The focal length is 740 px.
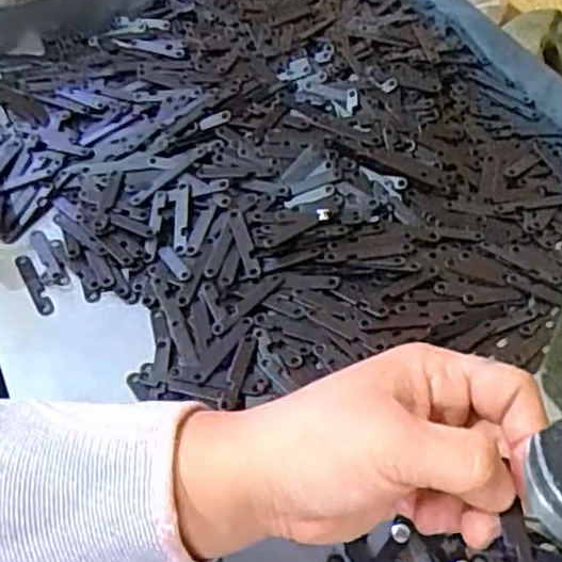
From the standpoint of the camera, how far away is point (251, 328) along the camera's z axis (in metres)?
0.411

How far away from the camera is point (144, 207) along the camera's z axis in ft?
1.565

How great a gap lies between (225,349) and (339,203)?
0.392 feet

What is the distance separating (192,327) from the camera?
0.422m

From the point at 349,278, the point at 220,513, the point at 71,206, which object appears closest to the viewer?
the point at 220,513

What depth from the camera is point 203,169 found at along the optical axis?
0.488 m

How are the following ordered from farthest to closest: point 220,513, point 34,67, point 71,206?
point 34,67 → point 71,206 → point 220,513

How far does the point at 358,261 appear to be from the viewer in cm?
43.0

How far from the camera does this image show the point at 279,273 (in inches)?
17.03

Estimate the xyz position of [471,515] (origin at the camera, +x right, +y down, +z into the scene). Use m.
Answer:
(0.069, 0.084, 0.257)

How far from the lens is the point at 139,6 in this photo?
63.2 centimetres

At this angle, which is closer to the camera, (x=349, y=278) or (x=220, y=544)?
(x=220, y=544)

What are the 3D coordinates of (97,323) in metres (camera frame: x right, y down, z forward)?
(-0.104, 0.025, 0.432)

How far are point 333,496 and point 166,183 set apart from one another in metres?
0.283

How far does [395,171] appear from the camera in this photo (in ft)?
1.567

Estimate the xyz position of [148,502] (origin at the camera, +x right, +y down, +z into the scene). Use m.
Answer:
(-0.048, 0.081, 0.272)

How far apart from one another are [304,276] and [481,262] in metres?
0.105

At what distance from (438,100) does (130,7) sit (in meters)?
0.279

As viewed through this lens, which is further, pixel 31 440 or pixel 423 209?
pixel 423 209

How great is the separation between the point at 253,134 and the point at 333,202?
0.084m

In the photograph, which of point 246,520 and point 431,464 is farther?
point 246,520

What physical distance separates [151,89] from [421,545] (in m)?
0.373

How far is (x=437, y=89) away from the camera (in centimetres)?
52.1
